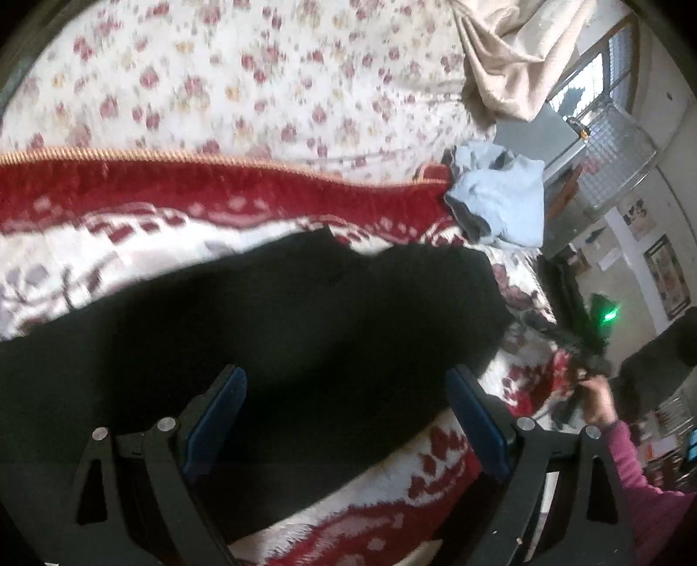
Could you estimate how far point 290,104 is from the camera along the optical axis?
1.006 ft

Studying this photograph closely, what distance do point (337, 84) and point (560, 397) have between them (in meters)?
0.637

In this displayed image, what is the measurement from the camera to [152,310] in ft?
0.479

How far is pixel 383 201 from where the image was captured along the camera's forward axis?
47.7 centimetres

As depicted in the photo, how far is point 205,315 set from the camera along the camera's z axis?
0.549ft

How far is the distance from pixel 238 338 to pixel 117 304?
9.2 centimetres

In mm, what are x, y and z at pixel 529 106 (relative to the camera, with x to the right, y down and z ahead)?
(479, -487, 447)

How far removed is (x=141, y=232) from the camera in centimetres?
19.8

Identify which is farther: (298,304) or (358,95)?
(358,95)

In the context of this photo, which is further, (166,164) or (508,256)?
(508,256)

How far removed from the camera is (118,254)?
169mm

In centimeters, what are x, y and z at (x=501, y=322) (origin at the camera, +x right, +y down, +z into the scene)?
(22.4, 4.4, 33.8)

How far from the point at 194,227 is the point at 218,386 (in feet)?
0.681

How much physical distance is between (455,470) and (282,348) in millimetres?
217

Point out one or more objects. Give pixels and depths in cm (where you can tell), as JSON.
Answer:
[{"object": "black pants", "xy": [282, 325], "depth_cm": 19.0}, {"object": "floral sheet", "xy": [217, 86], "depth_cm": 23.2}, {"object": "crumpled light blue garment", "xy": [500, 195], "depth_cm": 47.1}, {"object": "beige curtain", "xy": [514, 56]}]

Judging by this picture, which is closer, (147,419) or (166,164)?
(147,419)

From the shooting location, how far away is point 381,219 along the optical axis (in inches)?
18.48

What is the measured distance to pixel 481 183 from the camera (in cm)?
47.3
